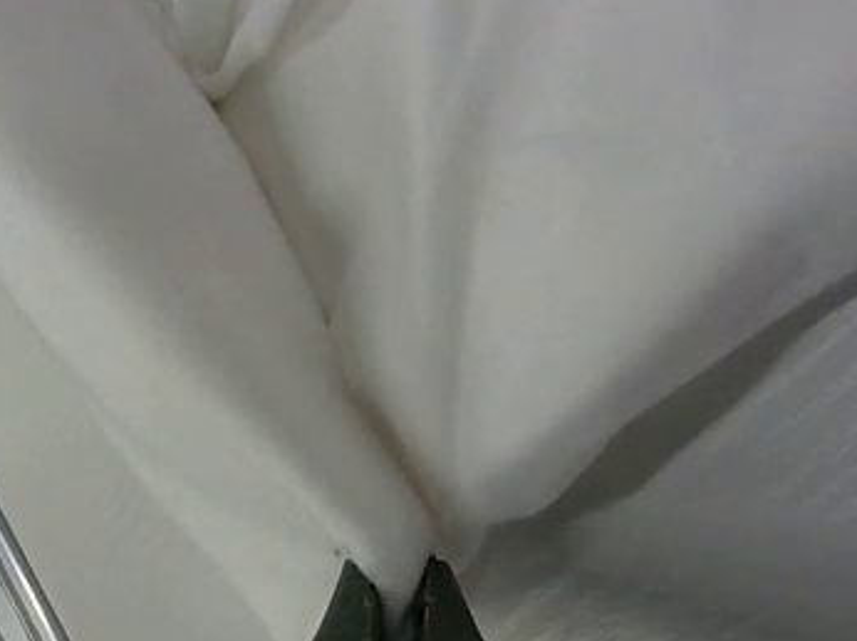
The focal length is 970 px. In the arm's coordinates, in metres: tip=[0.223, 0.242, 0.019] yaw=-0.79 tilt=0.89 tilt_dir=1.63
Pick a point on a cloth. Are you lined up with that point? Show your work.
Cloth: pixel (570, 201)
Going straight down, the gripper lands at: (454, 560)
Gap right in the image ≈ 0.019 m
Gap up in the image ≈ 0.057 m
Image right, in the arm's axes = (cos(yaw), sin(yaw)) = (cos(-0.79), sin(-0.79)) = (0.704, -0.710)
Image up, in the arm's axes = (-sin(yaw), cos(yaw)) = (0.710, 0.704)
Move = gap right × image right + gap up × image up = 0.019 × (0.704, -0.710) + 0.057 × (0.710, 0.704) = (0.054, 0.027) m
New position = tip + move = (0.223, 0.242) + (0.054, 0.027) = (0.277, 0.269) m
Length of the move = √(0.054² + 0.027²) = 0.060 m
Lined up (within 0.02 m)? 0.060 ≥ 0.02, so no
